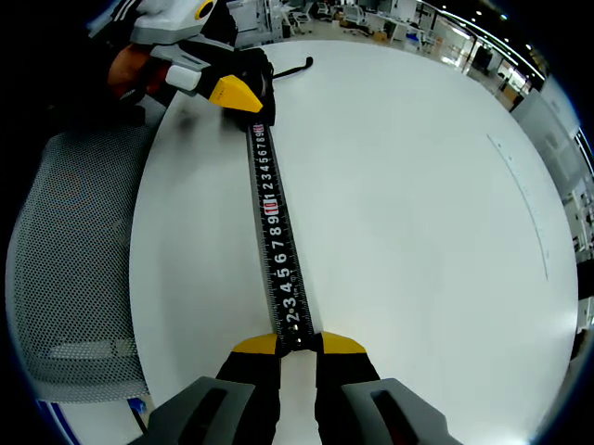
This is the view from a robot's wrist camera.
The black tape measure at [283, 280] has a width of 2.1 cm.
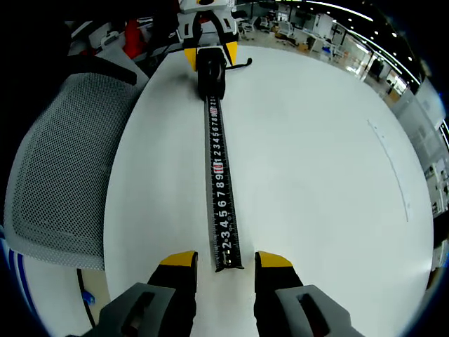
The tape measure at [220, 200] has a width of 2.6 cm.
